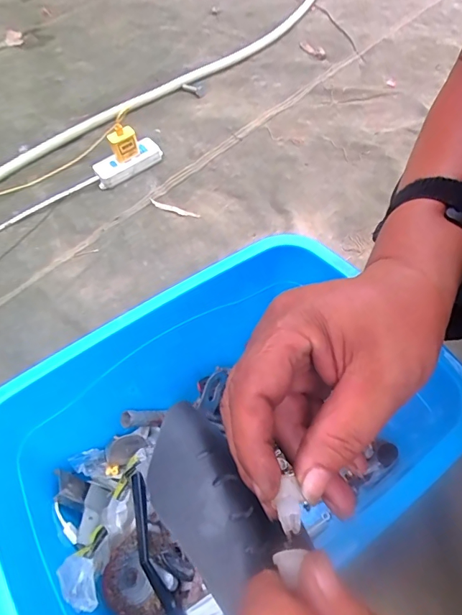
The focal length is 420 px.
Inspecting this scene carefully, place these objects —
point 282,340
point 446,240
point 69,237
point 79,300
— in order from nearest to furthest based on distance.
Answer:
1. point 282,340
2. point 446,240
3. point 79,300
4. point 69,237

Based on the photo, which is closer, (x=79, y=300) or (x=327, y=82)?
(x=79, y=300)

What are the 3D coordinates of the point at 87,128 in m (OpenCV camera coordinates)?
(-0.315, -0.391, 0.942)

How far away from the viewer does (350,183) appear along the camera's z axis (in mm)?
802

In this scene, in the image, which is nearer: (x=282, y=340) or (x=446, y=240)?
(x=282, y=340)

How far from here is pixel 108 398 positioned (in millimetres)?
489

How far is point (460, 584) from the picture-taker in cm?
42.4

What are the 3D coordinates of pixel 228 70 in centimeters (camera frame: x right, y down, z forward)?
(-0.4, -57.9, 104.4)

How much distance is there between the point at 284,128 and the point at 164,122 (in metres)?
0.27

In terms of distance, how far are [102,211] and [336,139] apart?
50.1 centimetres

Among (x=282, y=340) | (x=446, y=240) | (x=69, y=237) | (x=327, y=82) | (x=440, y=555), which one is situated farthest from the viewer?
(x=327, y=82)

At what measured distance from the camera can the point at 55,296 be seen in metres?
0.71

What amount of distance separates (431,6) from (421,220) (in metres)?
1.27

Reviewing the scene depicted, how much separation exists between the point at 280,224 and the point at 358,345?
1.961ft

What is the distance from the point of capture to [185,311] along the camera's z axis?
441mm

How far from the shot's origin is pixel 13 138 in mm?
959

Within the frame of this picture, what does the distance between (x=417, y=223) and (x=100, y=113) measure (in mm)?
902

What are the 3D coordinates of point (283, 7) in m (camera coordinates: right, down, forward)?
(0.152, -0.861, 1.227)

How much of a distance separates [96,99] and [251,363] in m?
1.04

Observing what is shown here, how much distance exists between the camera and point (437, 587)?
425 millimetres

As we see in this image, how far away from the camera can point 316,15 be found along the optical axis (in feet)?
3.79

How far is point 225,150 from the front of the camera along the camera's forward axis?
0.88m
